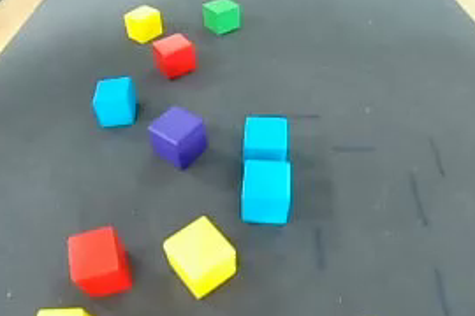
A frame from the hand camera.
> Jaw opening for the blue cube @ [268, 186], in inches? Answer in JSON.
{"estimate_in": 1.2}
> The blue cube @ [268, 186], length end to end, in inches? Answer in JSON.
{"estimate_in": 1.6}
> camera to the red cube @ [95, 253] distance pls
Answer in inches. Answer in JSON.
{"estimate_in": 8.2}
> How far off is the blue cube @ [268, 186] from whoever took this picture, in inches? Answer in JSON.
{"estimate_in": 9.2}
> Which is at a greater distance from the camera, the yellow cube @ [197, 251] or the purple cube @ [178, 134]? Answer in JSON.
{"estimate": "purple cube"}
